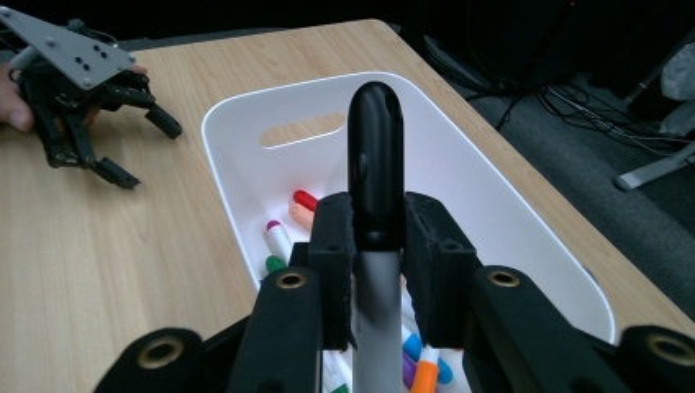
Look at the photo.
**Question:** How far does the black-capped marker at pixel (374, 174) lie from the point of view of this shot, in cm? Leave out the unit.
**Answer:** 10

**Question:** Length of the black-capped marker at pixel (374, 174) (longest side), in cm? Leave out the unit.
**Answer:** 5

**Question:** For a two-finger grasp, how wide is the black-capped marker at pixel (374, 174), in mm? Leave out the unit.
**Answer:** 16

